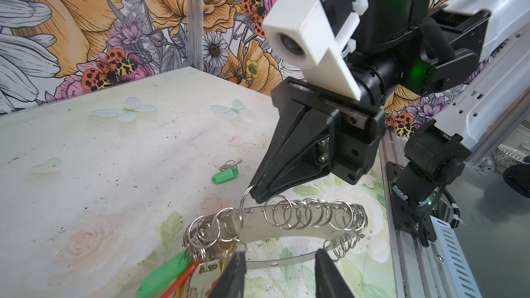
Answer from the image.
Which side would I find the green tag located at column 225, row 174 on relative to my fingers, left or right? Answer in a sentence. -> Relative to my fingers, the green tag located at column 225, row 174 is on my left.
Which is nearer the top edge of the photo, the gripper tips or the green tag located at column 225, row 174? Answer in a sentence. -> The green tag located at column 225, row 174 is nearer the top of the photo than the gripper tips.
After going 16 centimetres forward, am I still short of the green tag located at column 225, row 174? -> yes
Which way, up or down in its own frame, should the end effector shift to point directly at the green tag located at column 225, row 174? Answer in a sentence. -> In the gripper frame, the vertical direction toward the green tag located at column 225, row 174 is down.
